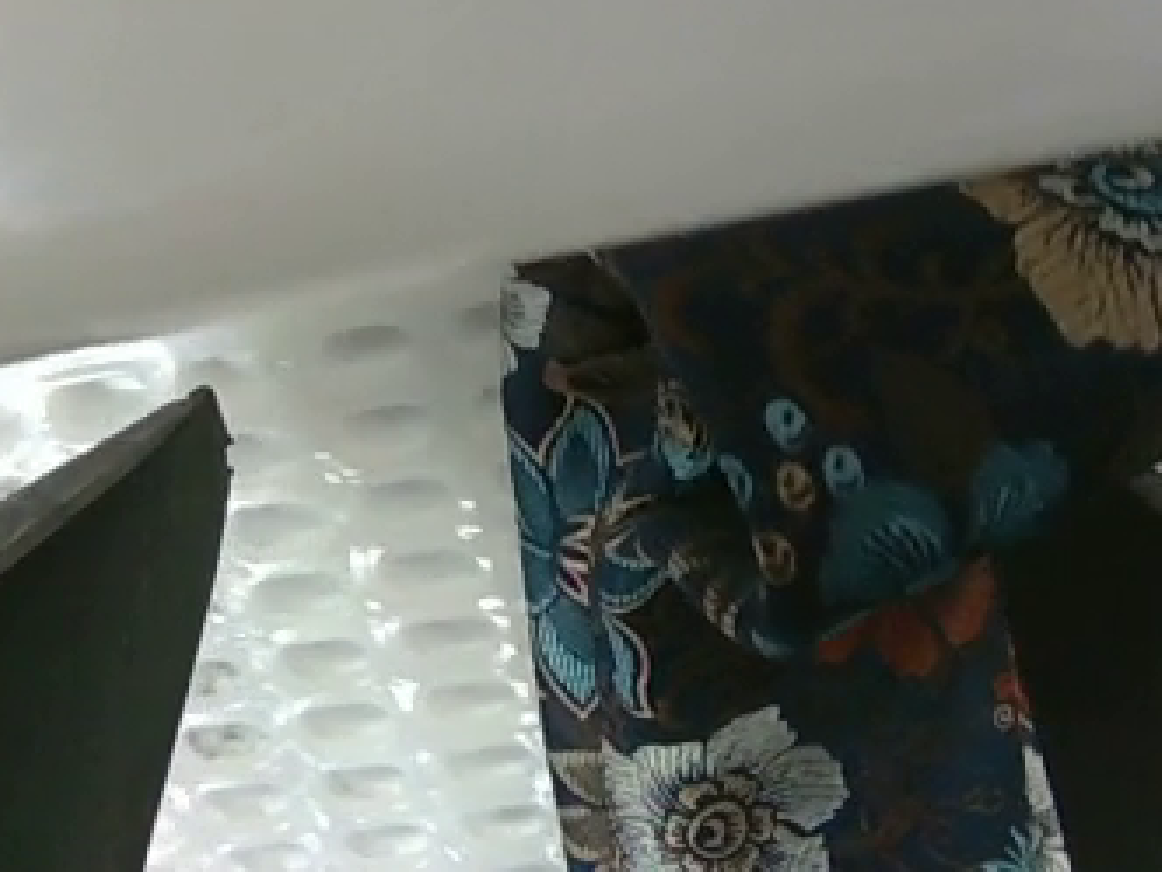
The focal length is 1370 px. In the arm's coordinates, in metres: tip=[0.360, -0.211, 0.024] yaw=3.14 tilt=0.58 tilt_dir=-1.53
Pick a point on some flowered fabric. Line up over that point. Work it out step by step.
Flowered fabric: at (782, 425)
Spot straight below the gripper: (598, 442)
Offset right in the picture ≈ 0.016 m
Offset up in the picture ≈ 0.021 m
Picture right, in the arm's axes = (cos(yaw), sin(yaw)) = (cos(3.14), sin(3.14)) = (-1.000, 0.002)
Picture up, in the arm's axes = (-sin(yaw), cos(yaw)) = (-0.002, -1.000)
Move = offset right × picture right + offset up × picture up = 0.016 × (-1.000, 0.002) + 0.021 × (-0.002, -1.000) = (-0.016, -0.021) m
New position = tip + move = (0.360, -0.211) + (-0.016, -0.021) = (0.344, -0.232) m
Length of the move = √((-0.016)² + (-0.021)²) = 0.026 m
Lined up already (within 0.02 m)? 0.026 ≥ 0.02, so no
